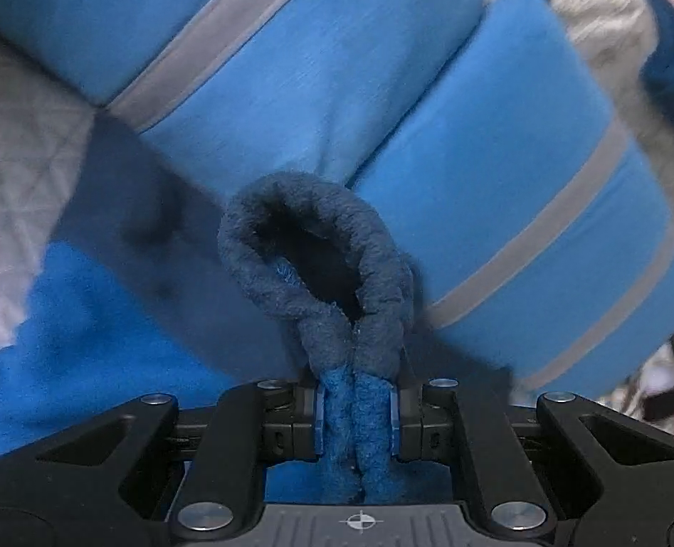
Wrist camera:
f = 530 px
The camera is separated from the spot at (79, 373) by 23.8cm.
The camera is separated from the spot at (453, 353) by 55.3cm.
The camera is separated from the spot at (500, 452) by 7.3cm.
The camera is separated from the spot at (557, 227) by 51.1cm.
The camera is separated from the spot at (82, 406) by 22.9cm.
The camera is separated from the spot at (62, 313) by 24.5cm.
